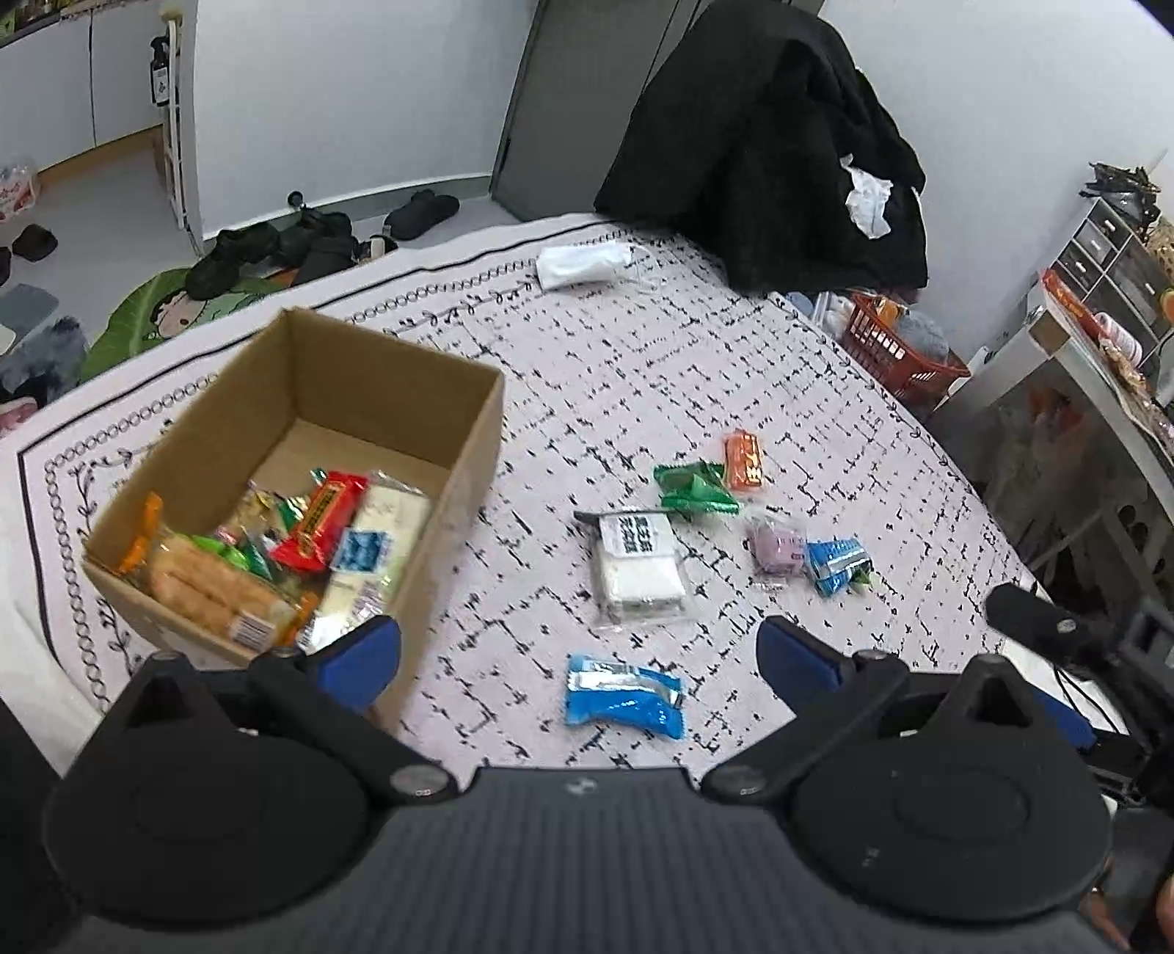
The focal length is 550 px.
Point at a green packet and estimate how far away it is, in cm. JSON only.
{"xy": [694, 487], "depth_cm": 36.8}
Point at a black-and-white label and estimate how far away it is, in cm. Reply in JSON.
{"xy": [636, 536], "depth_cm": 34.3}
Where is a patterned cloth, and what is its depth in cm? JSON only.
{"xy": [660, 382], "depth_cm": 46.9}
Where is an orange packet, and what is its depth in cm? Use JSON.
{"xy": [745, 459], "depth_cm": 41.3}
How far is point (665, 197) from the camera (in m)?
0.563
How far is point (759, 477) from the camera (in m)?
0.407
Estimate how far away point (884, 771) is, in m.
0.056
